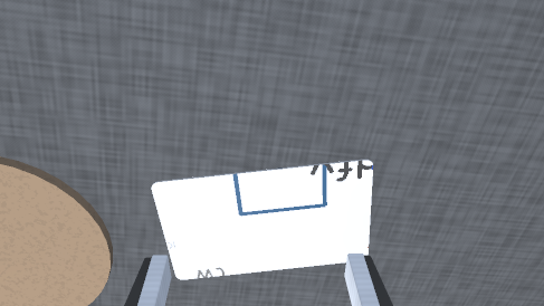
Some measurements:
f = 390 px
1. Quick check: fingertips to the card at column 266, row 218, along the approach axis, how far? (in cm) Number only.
2.2
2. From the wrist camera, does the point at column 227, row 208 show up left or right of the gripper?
left
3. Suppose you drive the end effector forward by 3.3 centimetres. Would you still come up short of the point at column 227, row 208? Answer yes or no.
No.
